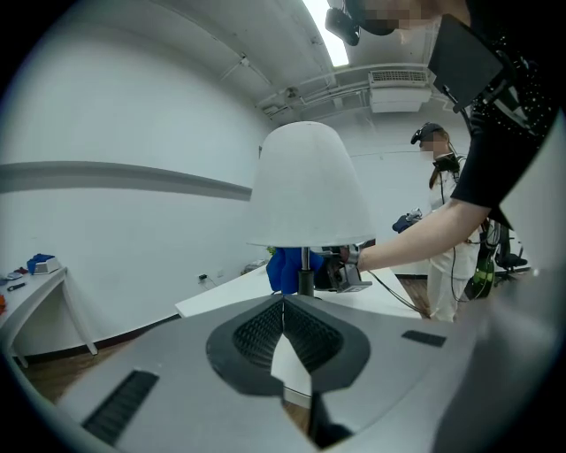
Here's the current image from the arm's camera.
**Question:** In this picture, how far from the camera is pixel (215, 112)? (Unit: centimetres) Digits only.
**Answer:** 124.9

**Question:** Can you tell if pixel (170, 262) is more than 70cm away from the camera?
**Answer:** Yes

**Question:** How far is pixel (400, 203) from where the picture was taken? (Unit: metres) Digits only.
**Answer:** 1.839

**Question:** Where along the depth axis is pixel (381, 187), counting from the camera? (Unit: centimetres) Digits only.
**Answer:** 195.5

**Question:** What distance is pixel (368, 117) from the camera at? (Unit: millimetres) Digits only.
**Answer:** 1823

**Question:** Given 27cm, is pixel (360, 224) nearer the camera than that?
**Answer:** Yes

